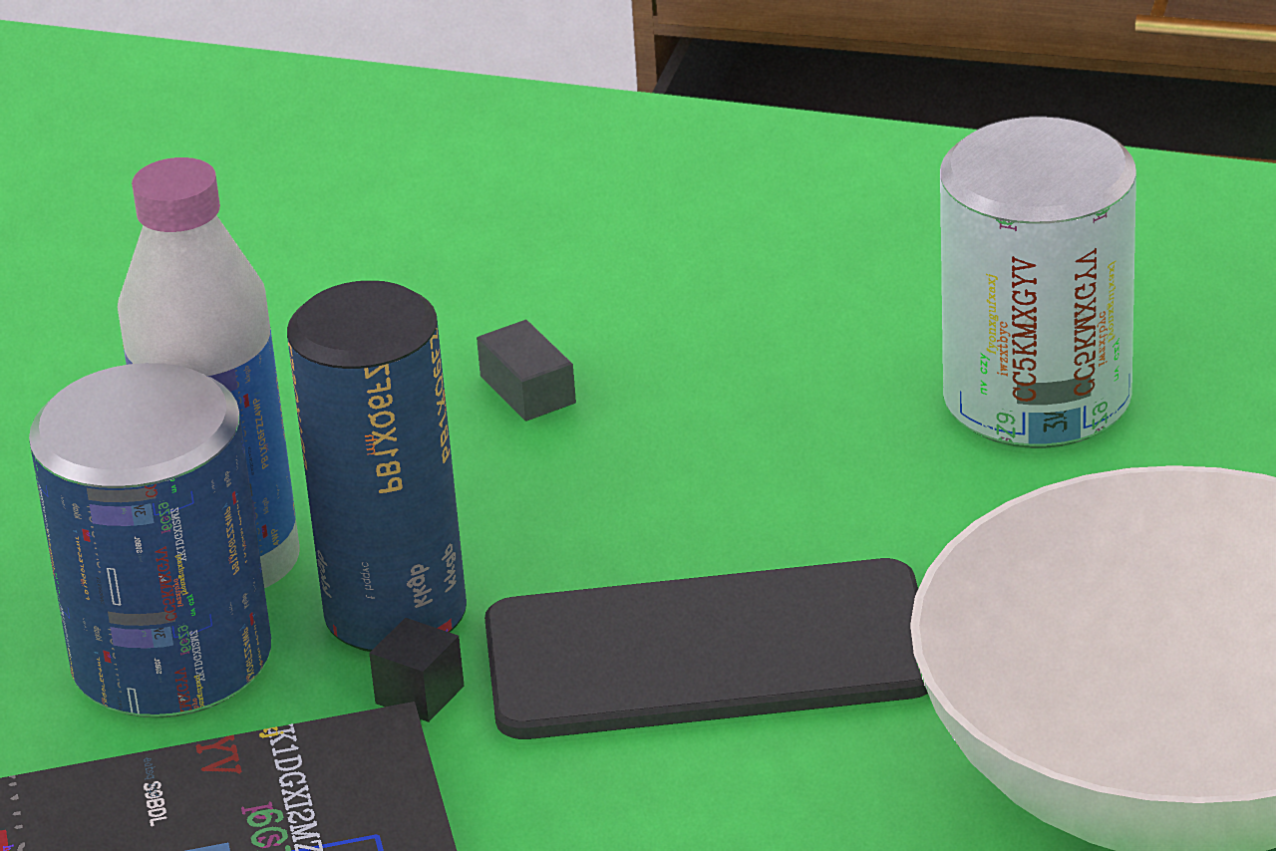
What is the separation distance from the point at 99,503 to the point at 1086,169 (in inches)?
15.55

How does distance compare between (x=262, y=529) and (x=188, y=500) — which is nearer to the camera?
(x=188, y=500)

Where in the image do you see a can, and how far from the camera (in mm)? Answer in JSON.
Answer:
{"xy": [377, 459], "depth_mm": 1355}

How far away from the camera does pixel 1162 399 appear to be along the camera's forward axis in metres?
1.52

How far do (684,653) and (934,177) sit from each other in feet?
1.16

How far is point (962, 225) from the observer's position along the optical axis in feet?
4.75

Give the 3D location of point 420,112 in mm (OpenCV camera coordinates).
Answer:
(-98, -141, 1736)

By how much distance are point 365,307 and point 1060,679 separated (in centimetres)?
27.8

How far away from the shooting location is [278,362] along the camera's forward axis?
1574 millimetres

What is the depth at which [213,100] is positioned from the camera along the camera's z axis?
5.760ft

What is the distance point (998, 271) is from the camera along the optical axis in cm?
144.7

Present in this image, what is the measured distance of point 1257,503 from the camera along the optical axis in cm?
136.4

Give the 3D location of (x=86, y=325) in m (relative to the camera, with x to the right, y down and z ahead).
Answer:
(-0.230, -0.042, 1.605)

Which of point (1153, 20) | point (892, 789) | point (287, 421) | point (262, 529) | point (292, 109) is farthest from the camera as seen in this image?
point (1153, 20)

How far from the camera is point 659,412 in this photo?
1529mm

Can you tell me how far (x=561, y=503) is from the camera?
148.1 centimetres

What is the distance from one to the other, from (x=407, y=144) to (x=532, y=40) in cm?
134.4

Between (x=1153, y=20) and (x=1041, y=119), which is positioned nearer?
(x=1041, y=119)
